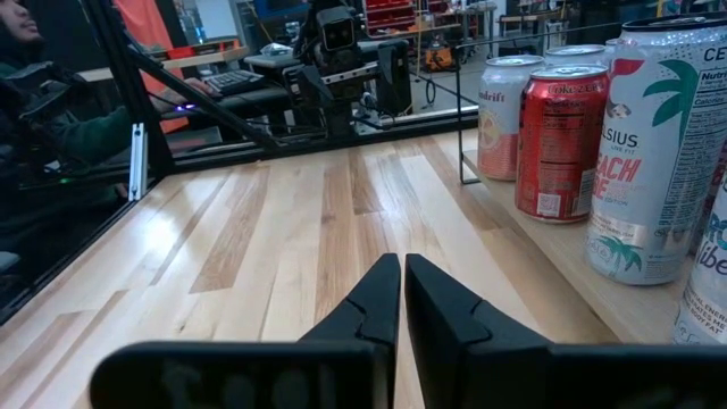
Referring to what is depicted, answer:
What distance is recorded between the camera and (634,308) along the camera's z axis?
225 millimetres

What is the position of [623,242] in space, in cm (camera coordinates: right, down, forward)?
(16.2, 2.3, 23.2)

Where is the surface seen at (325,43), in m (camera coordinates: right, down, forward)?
(-0.061, -0.236, 0.532)

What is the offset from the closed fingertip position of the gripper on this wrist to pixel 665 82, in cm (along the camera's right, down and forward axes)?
(13.7, -8.0, 7.1)

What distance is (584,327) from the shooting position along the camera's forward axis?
274 mm

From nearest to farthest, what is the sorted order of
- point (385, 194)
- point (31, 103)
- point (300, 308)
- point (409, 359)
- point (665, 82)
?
1. point (665, 82)
2. point (409, 359)
3. point (300, 308)
4. point (385, 194)
5. point (31, 103)

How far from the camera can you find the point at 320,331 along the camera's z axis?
6.2 centimetres

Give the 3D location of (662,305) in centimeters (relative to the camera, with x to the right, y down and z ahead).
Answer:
(18.1, 6.0, 22.4)

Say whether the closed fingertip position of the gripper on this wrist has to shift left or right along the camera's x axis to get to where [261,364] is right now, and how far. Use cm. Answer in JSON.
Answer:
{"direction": "left", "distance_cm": 2.1}

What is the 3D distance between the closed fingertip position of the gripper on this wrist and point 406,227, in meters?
0.322

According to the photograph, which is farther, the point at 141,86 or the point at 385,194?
the point at 141,86

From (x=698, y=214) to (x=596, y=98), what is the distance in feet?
0.330

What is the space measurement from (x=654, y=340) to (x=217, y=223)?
48.0 cm

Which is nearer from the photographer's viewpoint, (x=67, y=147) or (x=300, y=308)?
(x=300, y=308)

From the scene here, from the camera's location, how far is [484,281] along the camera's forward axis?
1.091ft

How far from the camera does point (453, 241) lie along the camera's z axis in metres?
0.392

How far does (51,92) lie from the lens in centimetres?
81.2

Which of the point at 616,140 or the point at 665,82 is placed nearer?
the point at 665,82

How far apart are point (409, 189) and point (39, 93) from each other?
848 millimetres

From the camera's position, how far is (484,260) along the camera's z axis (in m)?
0.356

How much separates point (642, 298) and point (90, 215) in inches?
29.11

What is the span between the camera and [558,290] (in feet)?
1.018

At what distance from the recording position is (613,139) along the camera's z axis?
0.699ft

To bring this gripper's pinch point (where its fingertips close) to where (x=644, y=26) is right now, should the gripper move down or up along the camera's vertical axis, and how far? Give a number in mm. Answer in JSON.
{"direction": "up", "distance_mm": 109}

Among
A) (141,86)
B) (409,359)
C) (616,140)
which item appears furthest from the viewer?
(141,86)

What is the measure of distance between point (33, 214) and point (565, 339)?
2.750 ft

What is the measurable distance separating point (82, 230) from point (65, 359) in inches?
12.28
